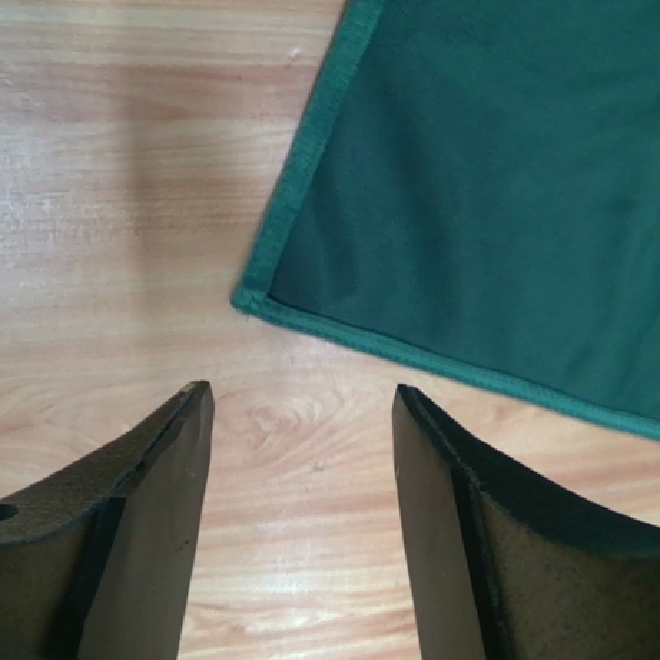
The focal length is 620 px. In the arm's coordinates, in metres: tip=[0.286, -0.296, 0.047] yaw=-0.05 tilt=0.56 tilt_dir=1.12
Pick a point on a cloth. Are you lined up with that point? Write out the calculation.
Cloth: pixel (586, 216)
Going straight down, the gripper lands at: (268, 329)
Gap right in the image ≈ 0.106 m
Gap up in the image ≈ 0.032 m
Image right, in the arm's axes = (cos(yaw), sin(yaw)) = (cos(-0.05), sin(-0.05)) = (0.999, -0.050)
Image up, in the arm's axes = (-sin(yaw), cos(yaw)) = (0.050, 0.999)
Move = gap right × image right + gap up × image up = 0.106 × (0.999, -0.050) + 0.032 × (0.050, 0.999) = (0.107, 0.027) m
Target = tip + move = (0.286, -0.296) + (0.107, 0.027) = (0.393, -0.269) m
Distance to move = √(0.107² + 0.027²) = 0.110 m
Lined up (within 0.02 m)? 0.110 ≥ 0.02, so no
